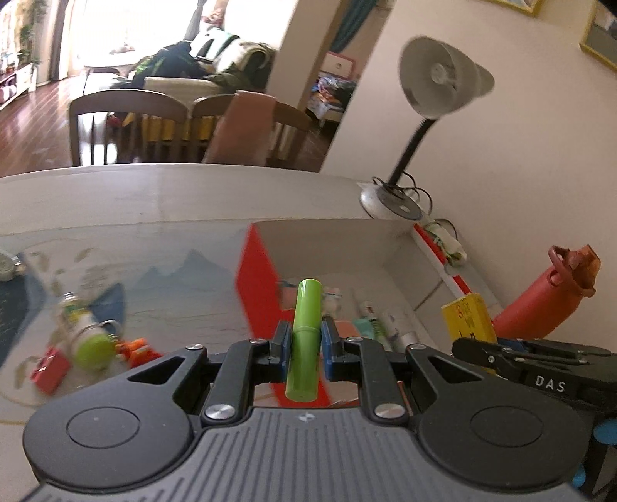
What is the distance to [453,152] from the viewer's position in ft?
2.30

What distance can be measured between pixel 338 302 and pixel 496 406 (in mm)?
341

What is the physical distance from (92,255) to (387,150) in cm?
90.7

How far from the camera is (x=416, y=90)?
0.41 meters

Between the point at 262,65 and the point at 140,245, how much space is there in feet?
5.87

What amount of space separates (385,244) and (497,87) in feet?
1.88

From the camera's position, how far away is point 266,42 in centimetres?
171.5

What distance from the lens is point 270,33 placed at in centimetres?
164.4

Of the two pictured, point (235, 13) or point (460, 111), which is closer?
point (460, 111)

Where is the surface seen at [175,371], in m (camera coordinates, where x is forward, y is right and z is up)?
(0.078, -0.040, -0.035)

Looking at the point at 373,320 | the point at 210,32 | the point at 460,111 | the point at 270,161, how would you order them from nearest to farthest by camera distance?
the point at 373,320, the point at 460,111, the point at 270,161, the point at 210,32

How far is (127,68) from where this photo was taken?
200.2 centimetres

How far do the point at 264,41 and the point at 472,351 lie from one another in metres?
2.36

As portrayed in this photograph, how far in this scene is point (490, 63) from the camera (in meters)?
0.53

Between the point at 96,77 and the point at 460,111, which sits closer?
the point at 460,111

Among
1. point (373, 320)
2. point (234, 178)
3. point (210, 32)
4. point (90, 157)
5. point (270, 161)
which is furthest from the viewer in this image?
point (210, 32)

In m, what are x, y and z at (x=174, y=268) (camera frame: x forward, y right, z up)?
(0.354, -0.173, -0.014)

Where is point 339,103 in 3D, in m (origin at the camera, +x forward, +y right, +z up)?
(3.037, 0.397, 1.793)

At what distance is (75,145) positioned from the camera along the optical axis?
68.8 centimetres

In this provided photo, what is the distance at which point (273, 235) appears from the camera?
1.089ft

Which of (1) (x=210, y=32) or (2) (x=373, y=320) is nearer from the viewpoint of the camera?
(2) (x=373, y=320)

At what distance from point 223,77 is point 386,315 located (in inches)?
68.32

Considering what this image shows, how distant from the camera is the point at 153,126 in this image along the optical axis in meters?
1.44
